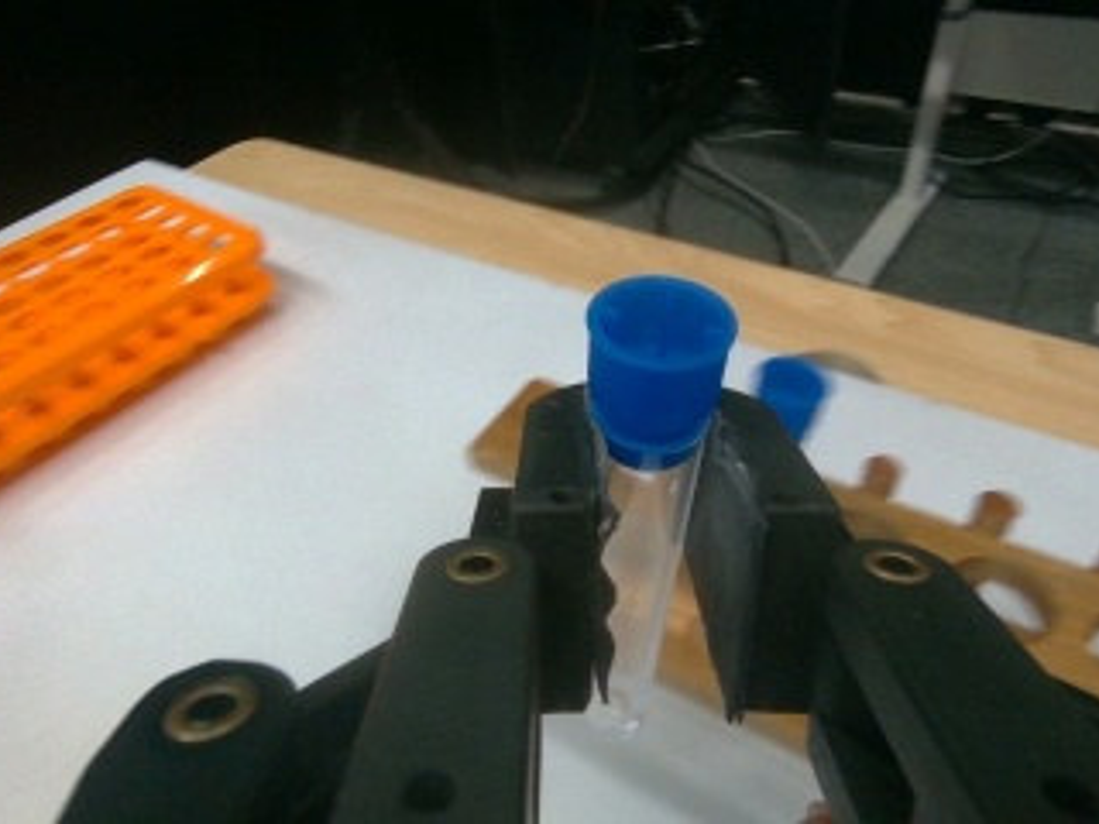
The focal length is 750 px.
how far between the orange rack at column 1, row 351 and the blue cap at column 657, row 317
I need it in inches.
I get 14.6 inches.
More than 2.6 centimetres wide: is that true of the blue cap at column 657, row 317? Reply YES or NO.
NO
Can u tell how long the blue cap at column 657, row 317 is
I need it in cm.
Around 1.9 centimetres long.
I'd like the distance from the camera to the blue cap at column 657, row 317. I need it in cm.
Maybe 7.4 centimetres.
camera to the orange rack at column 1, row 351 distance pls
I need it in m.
Close to 0.334 metres.
